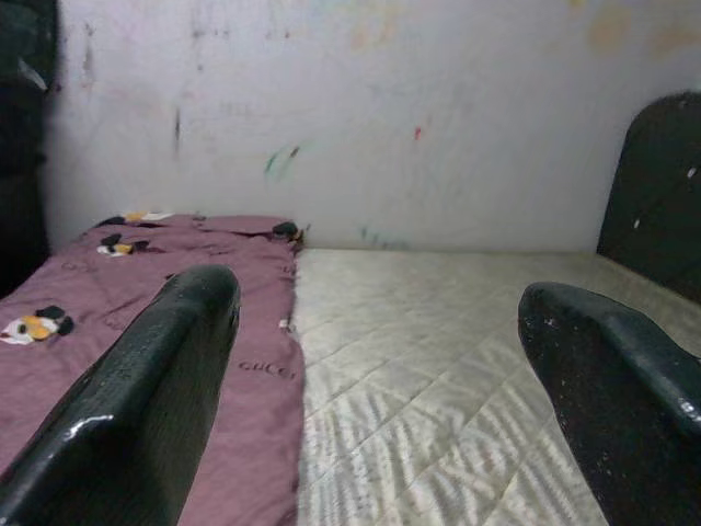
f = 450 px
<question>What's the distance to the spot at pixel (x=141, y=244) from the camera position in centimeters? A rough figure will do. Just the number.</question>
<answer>115</answer>
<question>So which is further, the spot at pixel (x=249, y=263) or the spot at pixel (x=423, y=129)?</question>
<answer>spot at pixel (x=423, y=129)</answer>
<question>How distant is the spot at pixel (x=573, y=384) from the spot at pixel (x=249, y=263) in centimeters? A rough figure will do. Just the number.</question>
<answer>108</answer>
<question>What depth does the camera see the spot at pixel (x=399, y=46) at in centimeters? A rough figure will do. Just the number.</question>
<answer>125</answer>
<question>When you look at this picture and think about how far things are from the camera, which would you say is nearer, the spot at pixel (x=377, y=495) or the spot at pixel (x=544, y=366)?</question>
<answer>spot at pixel (x=544, y=366)</answer>
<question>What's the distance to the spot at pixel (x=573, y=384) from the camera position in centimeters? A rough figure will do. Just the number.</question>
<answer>8</answer>
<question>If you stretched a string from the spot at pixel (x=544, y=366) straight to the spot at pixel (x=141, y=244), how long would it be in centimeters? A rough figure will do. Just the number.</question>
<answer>121</answer>
